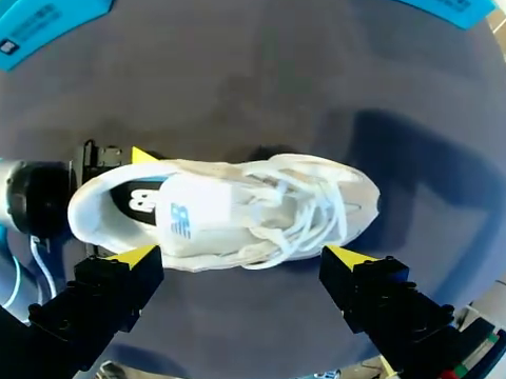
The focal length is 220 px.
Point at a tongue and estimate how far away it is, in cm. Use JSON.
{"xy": [205, 216], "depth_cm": 15.2}
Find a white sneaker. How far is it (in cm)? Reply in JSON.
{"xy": [256, 214], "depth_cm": 16.2}
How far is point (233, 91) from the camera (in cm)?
25.0
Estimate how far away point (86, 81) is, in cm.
25.8
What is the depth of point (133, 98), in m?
0.254
